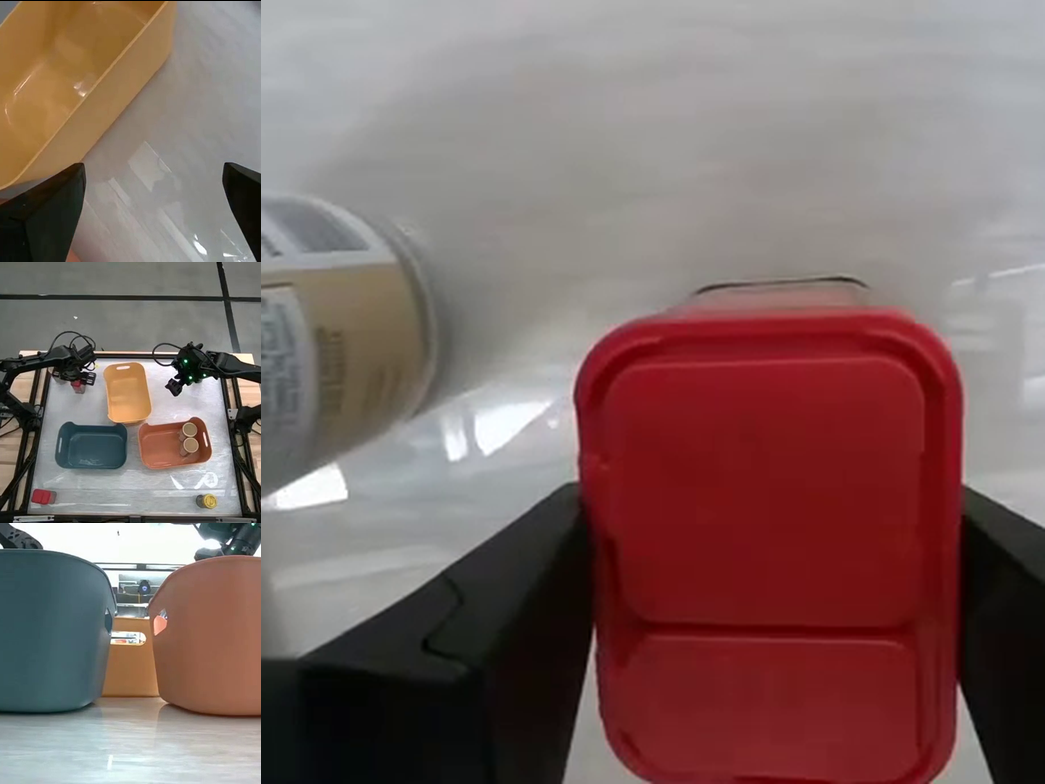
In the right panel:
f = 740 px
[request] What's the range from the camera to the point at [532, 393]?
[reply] 181 mm
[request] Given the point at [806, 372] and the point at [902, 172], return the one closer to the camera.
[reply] The point at [806, 372]
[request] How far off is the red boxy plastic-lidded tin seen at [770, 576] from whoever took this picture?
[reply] 88 mm
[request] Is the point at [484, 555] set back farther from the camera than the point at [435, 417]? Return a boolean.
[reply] False
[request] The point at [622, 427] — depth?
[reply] 87 mm
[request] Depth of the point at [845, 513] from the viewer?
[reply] 84 mm
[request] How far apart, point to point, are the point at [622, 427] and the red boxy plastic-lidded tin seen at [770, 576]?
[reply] 25 mm
